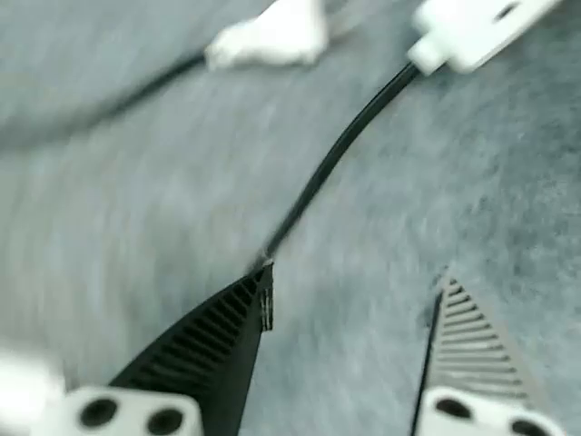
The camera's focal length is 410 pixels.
* **the surface at column 260, row 292 vs the surface at column 245, row 257 closest:** The surface at column 260, row 292
* **the surface at column 246, row 421 depth from viewpoint:** 22 centimetres
* **estimated depth of the surface at column 259, row 371:** 21 centimetres
* **camera range to the surface at column 564, row 398:** 19 centimetres
* **direct distance the surface at column 65, row 342–the surface at column 564, row 398:** 25 centimetres
* **the surface at column 66, row 353 z distance from camera:** 22 centimetres
